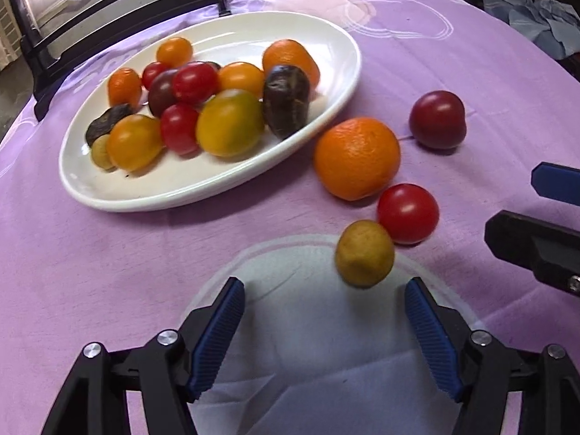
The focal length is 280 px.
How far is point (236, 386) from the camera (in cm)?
10.3
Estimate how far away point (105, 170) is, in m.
0.16
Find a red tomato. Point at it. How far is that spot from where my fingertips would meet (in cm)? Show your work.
Where the fingertips would meet: pixel (323, 284), depth ≈ 13.1 cm
Red tomato: pixel (408, 213), depth ≈ 12.2 cm
Forward = object depth - fingertip depth = 12.2 - 13.1 = -0.9 cm
Right of the fingertips ≈ 3.8 cm
Down from the fingertips ≈ -3.4 cm
Total distance = sqrt(forward^2 + right^2 + down^2) = sqrt((-0.9)^2 + 3.8^2 + (-3.4)^2) = 5.2 cm
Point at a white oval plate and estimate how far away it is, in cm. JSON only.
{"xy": [328, 44], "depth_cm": 21.1}
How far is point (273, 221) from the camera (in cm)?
14.6
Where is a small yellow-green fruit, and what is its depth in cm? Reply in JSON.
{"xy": [365, 254], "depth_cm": 11.4}
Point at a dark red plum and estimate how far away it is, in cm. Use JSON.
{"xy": [437, 119], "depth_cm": 15.2}
